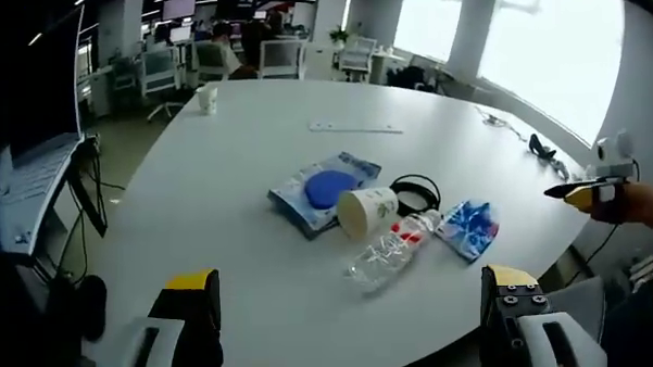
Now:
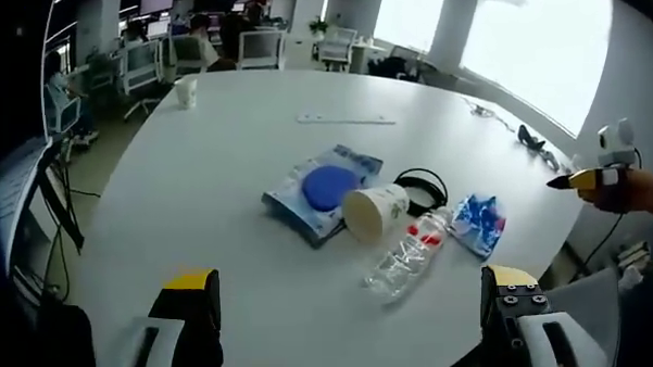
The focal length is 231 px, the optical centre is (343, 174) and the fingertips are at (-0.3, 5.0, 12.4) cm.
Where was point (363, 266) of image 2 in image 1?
[349, 258]
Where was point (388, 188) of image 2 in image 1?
[377, 190]
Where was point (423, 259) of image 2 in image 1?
[400, 254]
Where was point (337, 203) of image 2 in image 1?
[333, 203]
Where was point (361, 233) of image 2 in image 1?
[351, 230]
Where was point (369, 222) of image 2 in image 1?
[357, 219]
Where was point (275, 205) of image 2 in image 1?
[279, 202]
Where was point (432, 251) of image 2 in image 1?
[412, 248]
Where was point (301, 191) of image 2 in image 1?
[303, 192]
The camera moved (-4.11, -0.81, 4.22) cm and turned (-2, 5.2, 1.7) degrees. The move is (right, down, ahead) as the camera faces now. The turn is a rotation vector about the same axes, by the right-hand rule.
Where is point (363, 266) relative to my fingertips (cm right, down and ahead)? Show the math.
In image 1: (349, 258)
Lens distortion: small
With the camera's turn undone = (349, 258) rotated by (2, -5.2, -1.7) degrees = (330, 249)
Disparity in x = 330 - 363 = -33 px
Pixels from centre = 330 - 343 = -13 px
Depth = (focal length * move right - pixels from centre * move ahead) / disparity = (231 * (-4.11) - (-13) * 4.22) / (-33) = (-949.41 - (-54.86)) / (-33) = -894.55 / (-33) = 27.1 cm
Right of the camera ~ 2.5 cm
Down from the camera ~ 11.5 cm
Offset = (right, down, depth) - fingertips = (2.5, 11.5, 27.1) - (-0.3, 5.0, 12.4) = (2.8, 6.5, 14.7) cm
Between the fingers? no
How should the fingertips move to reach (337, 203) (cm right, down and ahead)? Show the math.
In image 1: (333, 203)
Lens distortion: small
With the camera's turn undone = (333, 203) rotated by (2, -5.2, -1.7) degrees = (313, 196)
Disparity in x = 313 - 337 = -24 px
Pixels from centre = 313 - 343 = -30 px
Depth = (focal length * move right - pixels from centre * move ahead) / disparity = (231 * (-4.11) - (-30) * 4.22) / (-24) = (-949.41 - (-126.6)) / (-24) = -822.81 / (-24) = 34.3 cm
Right of the camera = (x - centre x) * depth / focal length = (337 - 343) * 34.3 / 231 = -0.9 cm
Down from the camera = (y - centre y) * depth / focal length = (203 - 174) * 34.3 / 231 = 4.3 cm
Offset = (right, down, depth) - fingertips = (-0.9, 4.3, 34.3) - (-0.3, 5.0, 12.4) = (-0.6, -0.7, 21.9) cm
Between the fingers? no
